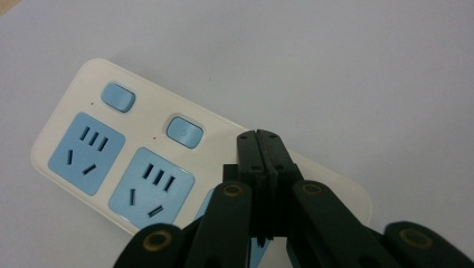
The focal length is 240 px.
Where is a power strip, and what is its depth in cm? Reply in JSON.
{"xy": [133, 147], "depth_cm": 12.2}
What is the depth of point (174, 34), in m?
0.17
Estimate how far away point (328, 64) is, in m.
0.15
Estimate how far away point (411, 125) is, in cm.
13.7
